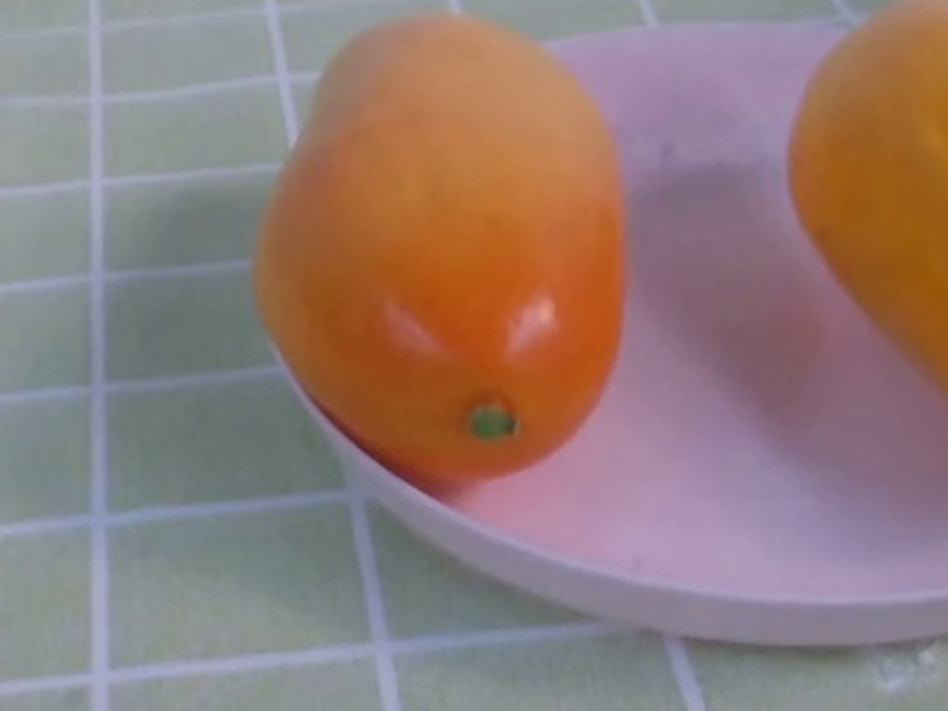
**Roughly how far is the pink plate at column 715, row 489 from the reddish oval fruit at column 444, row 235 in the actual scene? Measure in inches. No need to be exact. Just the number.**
3

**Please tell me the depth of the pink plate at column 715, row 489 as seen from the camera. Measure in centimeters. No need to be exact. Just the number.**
31

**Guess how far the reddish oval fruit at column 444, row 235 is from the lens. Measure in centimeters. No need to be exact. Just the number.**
28

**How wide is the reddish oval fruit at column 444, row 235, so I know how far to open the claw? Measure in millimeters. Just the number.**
66

